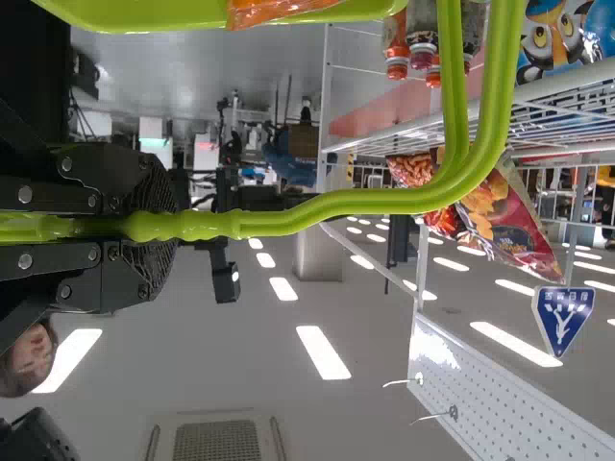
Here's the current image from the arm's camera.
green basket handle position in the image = x=336, y=204
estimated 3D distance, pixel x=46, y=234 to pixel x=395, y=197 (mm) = 129
